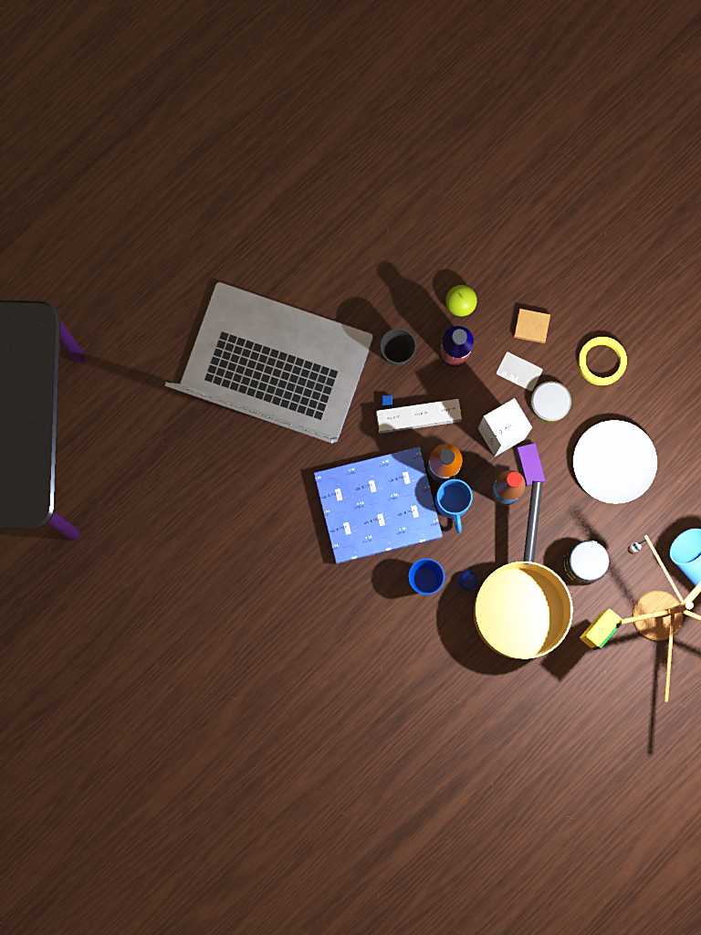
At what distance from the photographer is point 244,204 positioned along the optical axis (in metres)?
4.50

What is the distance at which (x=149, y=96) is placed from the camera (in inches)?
178.13

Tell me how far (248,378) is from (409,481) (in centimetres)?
40.8

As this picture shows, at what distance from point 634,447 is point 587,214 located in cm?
51.9

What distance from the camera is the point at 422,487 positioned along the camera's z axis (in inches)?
173.12

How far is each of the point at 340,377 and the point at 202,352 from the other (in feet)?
0.98

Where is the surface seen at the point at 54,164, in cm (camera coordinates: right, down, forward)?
(-64.1, -65.5, 450.5)

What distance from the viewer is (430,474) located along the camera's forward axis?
4402 mm

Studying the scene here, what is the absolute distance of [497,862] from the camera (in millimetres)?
4333

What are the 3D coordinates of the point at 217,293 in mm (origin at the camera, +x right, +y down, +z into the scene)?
(-285, -373, 4461)

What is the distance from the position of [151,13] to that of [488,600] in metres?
1.47

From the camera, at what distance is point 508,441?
4.26 metres

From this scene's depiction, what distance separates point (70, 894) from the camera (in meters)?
4.32

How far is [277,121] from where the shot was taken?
451.9 cm
